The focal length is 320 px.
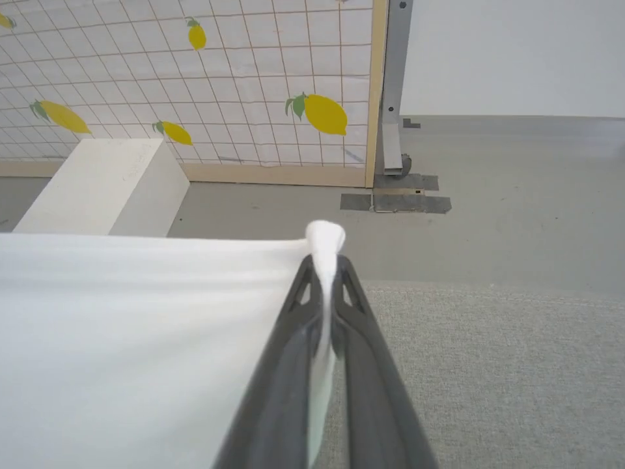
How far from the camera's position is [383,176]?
78.4 centimetres

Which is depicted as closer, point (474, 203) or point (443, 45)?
point (443, 45)

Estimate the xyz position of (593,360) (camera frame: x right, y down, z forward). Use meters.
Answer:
(0.189, 0.085, 0.209)

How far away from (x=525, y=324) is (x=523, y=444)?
0.271 feet

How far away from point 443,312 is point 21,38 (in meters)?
0.829

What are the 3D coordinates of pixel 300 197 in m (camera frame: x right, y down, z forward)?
(-0.028, -0.091, 0.796)

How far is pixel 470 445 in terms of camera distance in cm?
18.1

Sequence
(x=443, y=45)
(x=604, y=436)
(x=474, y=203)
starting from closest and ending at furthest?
1. (x=604, y=436)
2. (x=443, y=45)
3. (x=474, y=203)

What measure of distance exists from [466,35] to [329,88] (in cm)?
31.3

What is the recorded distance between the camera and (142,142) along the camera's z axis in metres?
0.743

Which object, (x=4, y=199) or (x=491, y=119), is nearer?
(x=491, y=119)

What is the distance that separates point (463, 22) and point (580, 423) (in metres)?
0.695

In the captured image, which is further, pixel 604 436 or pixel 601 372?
pixel 601 372

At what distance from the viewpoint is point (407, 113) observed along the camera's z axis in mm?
797

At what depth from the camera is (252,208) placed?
2.602 ft

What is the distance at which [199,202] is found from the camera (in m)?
0.823

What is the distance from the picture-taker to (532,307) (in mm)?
245

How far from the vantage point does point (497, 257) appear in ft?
2.122

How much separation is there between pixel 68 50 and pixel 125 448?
27.64 inches

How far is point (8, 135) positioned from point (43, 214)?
347 millimetres

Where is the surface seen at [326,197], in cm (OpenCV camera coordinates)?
(3.6, -8.8, 78.5)

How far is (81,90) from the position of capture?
656mm

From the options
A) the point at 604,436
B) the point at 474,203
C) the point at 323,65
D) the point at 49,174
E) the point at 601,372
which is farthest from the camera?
the point at 49,174
